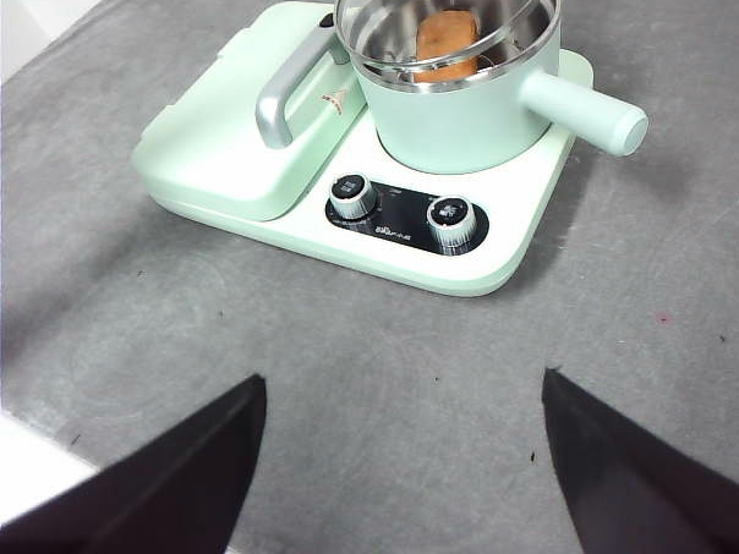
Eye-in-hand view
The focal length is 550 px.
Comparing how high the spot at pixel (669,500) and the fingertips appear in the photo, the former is lower.
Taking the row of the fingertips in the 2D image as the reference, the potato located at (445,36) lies above it.
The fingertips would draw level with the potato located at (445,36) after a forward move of 32.4cm.
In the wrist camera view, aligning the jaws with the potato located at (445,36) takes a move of 3.2cm to the right and 7.8cm up.
